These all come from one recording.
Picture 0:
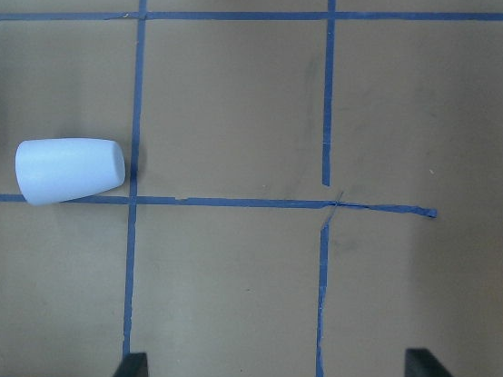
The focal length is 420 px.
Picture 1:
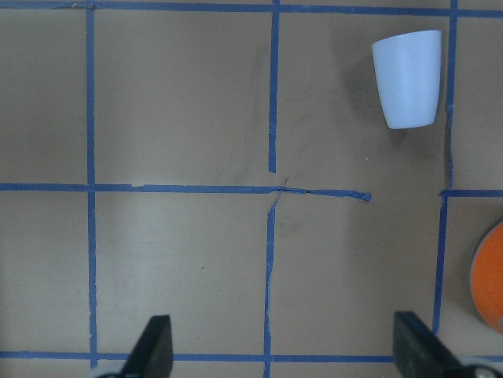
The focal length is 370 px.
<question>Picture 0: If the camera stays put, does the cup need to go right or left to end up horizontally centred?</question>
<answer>right</answer>
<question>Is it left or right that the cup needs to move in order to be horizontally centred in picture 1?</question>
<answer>left</answer>
